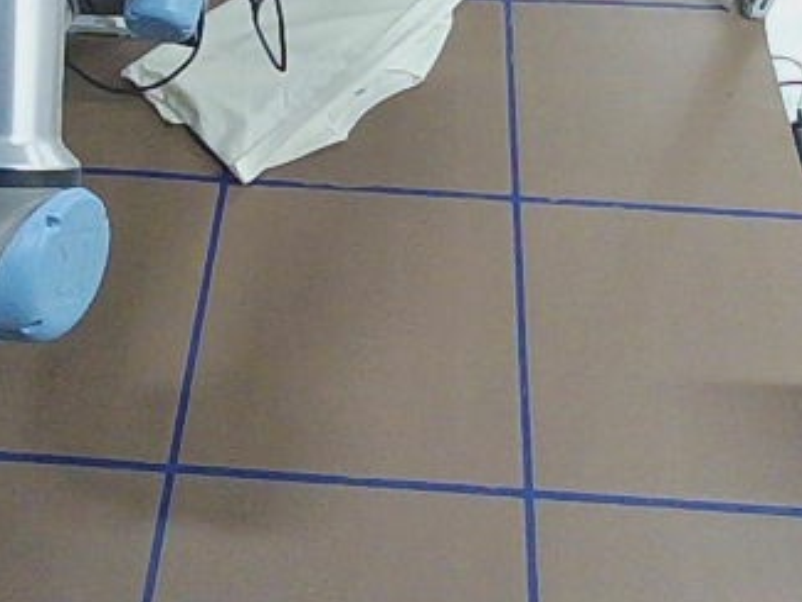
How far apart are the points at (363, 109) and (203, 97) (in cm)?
23.0
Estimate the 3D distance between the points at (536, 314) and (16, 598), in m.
0.67
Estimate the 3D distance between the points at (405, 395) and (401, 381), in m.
0.02
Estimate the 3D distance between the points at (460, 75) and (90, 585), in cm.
84.7
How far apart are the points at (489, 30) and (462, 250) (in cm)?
41.0
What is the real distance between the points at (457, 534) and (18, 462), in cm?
49.4
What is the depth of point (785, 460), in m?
1.03
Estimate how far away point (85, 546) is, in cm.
97.0
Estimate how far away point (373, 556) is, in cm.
96.6
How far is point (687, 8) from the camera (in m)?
1.45
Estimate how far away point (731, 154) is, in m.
1.28
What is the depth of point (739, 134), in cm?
129.9
